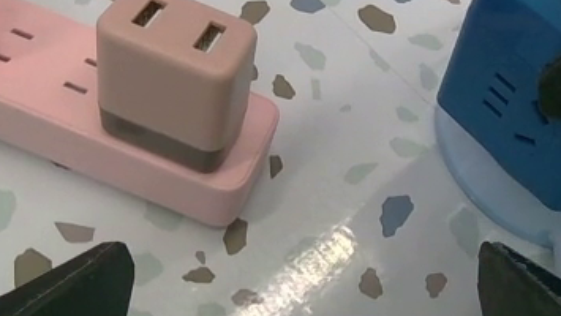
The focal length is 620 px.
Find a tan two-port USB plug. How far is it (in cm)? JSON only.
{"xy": [173, 76], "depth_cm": 16.4}
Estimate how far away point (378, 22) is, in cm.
28.2
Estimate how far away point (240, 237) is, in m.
0.220
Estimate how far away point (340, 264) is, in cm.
22.2
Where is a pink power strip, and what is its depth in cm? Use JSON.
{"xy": [13, 87], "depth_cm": 19.6}
